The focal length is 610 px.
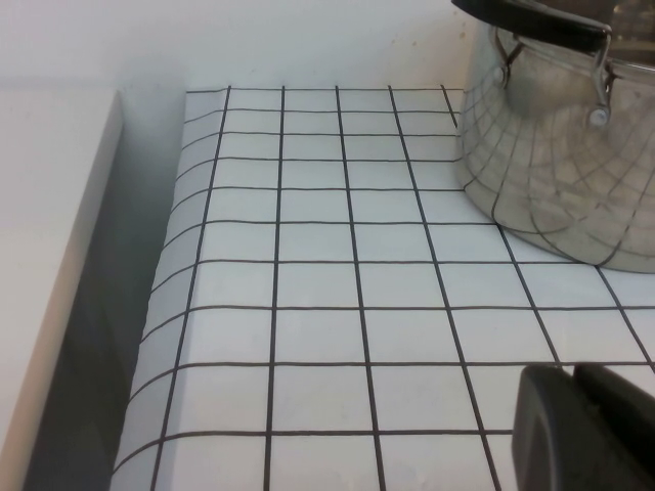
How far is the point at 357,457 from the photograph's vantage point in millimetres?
269

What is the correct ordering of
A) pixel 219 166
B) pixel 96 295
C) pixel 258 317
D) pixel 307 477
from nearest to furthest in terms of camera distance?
pixel 307 477 < pixel 258 317 < pixel 219 166 < pixel 96 295

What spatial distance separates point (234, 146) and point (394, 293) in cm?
19.2

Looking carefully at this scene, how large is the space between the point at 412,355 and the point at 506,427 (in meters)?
0.06

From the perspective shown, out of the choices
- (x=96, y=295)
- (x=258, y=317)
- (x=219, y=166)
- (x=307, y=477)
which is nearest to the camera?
(x=307, y=477)

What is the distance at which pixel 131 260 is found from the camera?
65.0 cm

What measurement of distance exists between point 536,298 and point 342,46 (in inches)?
11.31

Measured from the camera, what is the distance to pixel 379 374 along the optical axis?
305mm

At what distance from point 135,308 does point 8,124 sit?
10.16 inches

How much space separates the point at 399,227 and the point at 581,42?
167mm

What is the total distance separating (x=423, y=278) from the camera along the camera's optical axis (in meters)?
0.36

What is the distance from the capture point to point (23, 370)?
30.1cm

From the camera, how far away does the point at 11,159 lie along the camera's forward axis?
45.1 centimetres

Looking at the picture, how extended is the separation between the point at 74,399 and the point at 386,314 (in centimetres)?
36.1

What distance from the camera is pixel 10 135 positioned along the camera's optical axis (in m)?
0.48

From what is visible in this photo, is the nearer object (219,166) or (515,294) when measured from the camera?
(515,294)

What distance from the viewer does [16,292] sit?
13.54 inches

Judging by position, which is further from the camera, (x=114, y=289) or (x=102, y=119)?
(x=114, y=289)

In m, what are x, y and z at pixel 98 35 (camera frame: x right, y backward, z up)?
(-0.189, -0.507, 0.175)

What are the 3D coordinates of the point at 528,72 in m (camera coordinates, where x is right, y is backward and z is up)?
(0.108, -0.335, 0.096)

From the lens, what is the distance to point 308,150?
470 mm

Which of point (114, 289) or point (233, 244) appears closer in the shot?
point (233, 244)

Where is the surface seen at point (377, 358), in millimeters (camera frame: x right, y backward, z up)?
(25, -313, -57)
